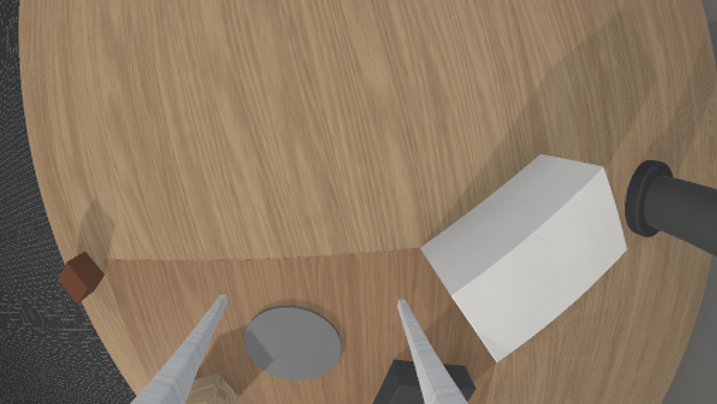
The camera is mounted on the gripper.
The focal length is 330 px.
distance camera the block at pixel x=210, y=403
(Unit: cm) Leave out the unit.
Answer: 25.9
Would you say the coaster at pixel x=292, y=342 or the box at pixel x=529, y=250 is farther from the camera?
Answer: coaster
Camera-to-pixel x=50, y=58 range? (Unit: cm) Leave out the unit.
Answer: 20.5
